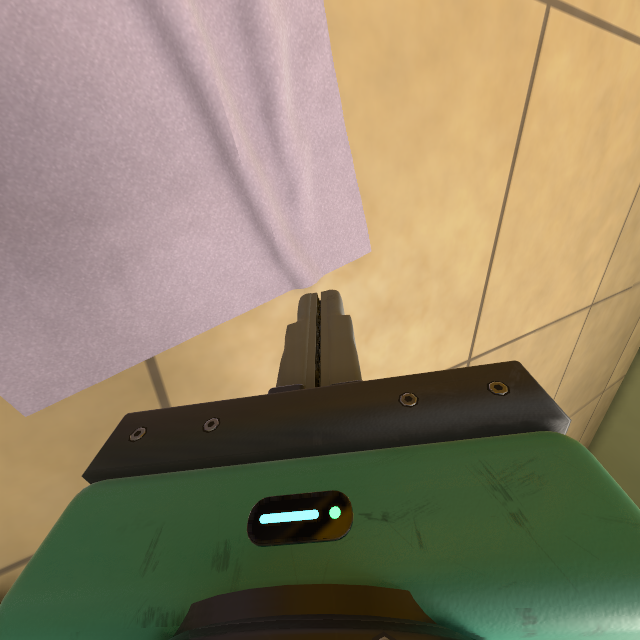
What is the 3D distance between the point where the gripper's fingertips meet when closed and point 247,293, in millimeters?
155

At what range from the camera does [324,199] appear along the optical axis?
0.992 feet

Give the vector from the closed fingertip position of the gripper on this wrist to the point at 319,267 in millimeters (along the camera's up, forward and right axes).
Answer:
(52, 163, -2)

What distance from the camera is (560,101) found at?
1.409ft

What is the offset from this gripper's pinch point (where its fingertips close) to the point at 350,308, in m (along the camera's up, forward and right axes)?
(0.007, 0.211, 0.038)

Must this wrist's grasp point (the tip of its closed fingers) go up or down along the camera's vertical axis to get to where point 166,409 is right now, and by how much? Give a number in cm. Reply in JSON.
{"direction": "down", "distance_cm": 3.3}

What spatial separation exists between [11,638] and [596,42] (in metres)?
0.74

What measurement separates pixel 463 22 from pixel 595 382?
134.7 cm

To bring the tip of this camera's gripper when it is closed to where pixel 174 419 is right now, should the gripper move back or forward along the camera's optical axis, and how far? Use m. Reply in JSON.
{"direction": "back", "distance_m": 0.085}

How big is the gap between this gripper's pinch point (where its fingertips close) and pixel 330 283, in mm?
185

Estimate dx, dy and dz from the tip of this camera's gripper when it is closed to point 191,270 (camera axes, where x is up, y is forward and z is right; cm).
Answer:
(3.8, 10.0, -11.9)

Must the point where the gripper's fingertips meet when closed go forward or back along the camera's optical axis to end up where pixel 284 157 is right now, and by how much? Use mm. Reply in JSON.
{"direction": "forward", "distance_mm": 97}

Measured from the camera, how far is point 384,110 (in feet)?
0.98

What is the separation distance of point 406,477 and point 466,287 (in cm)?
49.3

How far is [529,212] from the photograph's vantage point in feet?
1.62

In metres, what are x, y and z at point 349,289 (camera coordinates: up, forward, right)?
(0.038, 0.363, 0.037)

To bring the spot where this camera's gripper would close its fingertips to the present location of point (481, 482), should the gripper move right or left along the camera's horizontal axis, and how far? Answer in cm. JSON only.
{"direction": "right", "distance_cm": 2.7}

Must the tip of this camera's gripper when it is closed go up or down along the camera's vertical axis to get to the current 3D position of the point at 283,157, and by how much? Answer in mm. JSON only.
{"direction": "up", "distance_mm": 140}

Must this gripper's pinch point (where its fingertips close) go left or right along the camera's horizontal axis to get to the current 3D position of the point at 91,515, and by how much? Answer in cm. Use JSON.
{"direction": "left", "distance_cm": 4.8}

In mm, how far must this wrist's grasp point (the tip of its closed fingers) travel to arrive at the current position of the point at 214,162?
171
